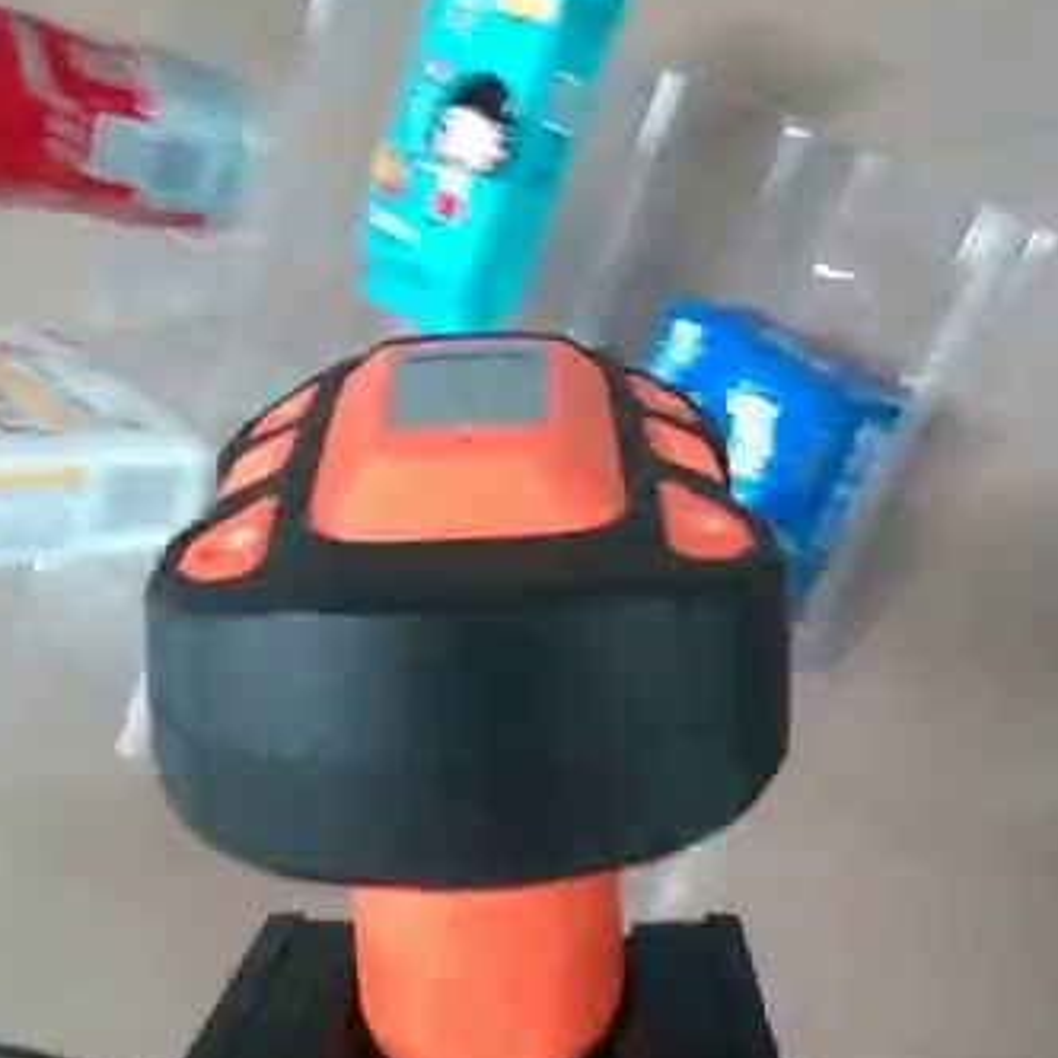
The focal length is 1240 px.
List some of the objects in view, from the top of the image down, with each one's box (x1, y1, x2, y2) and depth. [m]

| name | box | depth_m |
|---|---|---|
| clear plastic container | [548, 73, 1058, 666] | 0.442 |
| blue package | [650, 300, 911, 596] | 0.346 |

